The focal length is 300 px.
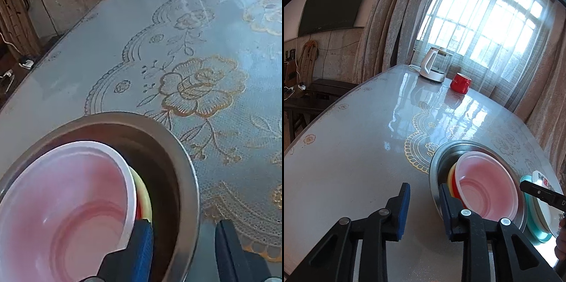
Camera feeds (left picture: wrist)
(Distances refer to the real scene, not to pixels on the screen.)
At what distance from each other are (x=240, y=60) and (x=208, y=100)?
0.198 ft

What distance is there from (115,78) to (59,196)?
183 mm

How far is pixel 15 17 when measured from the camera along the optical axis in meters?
1.663

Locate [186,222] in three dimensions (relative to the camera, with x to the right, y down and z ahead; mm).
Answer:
(20, 37, 133)

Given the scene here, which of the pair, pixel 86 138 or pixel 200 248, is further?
pixel 86 138

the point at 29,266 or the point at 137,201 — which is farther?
the point at 29,266

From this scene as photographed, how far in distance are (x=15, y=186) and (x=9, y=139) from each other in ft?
0.656

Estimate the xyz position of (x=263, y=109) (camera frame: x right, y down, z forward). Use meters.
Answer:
(0.098, -0.025, 0.224)

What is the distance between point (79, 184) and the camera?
0.206 metres

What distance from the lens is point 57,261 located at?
0.627 feet

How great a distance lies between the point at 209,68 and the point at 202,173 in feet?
0.408

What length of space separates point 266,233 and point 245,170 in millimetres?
51

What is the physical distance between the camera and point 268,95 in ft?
0.759

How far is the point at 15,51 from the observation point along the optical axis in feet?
6.054

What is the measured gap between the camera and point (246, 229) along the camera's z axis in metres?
0.170

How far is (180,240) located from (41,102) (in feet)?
1.066

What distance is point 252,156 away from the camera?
20.2 cm

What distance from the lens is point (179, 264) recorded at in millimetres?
121

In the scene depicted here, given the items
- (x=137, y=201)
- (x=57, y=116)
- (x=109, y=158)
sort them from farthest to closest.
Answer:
(x=57, y=116) → (x=109, y=158) → (x=137, y=201)

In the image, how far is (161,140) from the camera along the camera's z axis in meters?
0.172

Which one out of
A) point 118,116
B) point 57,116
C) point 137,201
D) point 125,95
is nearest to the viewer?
point 137,201

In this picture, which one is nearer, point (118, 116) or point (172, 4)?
point (118, 116)

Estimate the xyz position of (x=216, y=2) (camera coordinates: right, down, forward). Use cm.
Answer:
(10.2, -19.8, 38.1)
